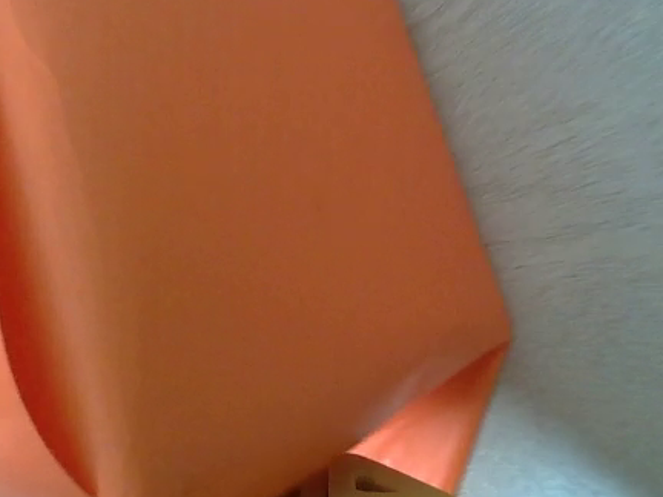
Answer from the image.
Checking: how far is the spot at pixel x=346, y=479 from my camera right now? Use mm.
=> Depth: 81 mm.
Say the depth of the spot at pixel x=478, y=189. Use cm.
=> 10.0 cm.
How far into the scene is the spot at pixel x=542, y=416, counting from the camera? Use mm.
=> Maybe 97 mm.
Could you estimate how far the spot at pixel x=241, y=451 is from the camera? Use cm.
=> 6.2 cm, roughly.
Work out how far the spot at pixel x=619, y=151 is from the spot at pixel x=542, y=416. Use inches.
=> Approximately 1.7 in.
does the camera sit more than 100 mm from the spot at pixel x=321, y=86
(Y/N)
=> N
